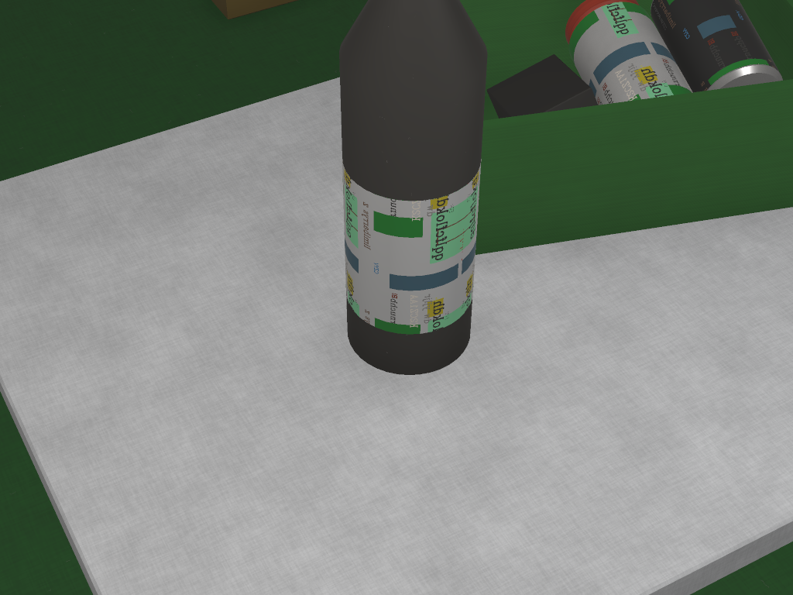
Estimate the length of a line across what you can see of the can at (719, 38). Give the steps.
True span ≈ 6.3 cm
Edge pixels: (677, 63), (750, 21)
Span in the image = √((750 - 677)² + (63 - 21)²) = 84 px
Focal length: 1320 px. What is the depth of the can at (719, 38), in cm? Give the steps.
Depth = focal length × true span / span in the image = 1320 × 6.3 / 84 = 99.0 cm
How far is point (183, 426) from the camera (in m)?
0.876
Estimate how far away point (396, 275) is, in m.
0.848
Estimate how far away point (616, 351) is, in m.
0.928
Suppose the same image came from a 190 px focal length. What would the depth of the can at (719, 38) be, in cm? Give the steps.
Depth = focal length × true span / span in the image = 190 × 6.3 / 84 = 14.2 cm
